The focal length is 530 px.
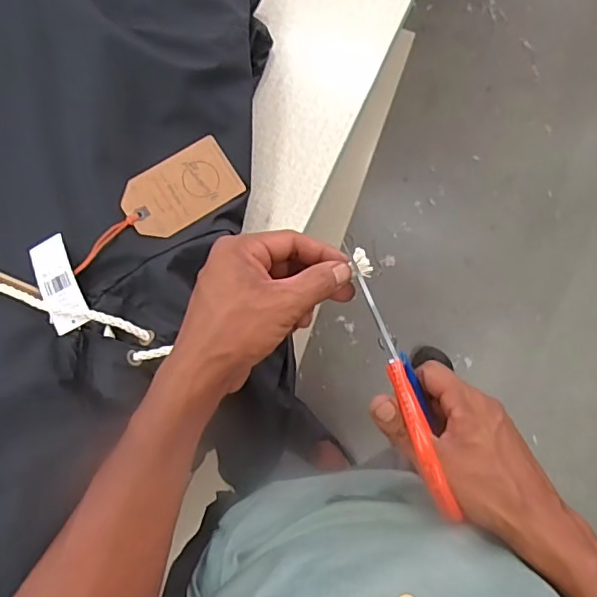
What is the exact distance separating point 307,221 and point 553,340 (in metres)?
0.961

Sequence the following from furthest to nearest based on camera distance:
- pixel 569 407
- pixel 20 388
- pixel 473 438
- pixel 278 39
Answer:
pixel 569 407
pixel 278 39
pixel 20 388
pixel 473 438

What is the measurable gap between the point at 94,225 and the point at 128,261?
0.042m

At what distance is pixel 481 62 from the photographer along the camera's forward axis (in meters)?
1.303

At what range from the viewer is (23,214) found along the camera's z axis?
1.467 feet

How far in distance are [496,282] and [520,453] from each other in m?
1.000

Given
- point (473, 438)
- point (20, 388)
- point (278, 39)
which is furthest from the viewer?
point (278, 39)

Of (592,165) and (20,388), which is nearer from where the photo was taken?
(20,388)

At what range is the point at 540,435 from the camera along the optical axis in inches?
47.82

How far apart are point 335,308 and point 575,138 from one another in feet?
2.342

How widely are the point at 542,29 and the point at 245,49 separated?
114.4cm

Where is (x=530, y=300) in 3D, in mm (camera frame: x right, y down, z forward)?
(553, 4, 1258)

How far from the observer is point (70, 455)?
435 mm

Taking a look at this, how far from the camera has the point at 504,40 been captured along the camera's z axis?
1.302 m

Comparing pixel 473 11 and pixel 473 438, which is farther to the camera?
pixel 473 11

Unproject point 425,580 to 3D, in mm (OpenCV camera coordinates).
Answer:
(66, 146, 273)

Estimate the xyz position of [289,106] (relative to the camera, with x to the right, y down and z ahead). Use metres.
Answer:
(-0.009, -0.189, 0.517)

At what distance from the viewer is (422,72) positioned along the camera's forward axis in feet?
4.269

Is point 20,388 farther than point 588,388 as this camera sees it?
No

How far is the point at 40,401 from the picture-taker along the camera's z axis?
0.436m

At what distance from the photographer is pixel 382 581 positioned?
26.6 cm

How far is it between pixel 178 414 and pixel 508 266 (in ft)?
3.755

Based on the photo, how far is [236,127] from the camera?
1.541ft
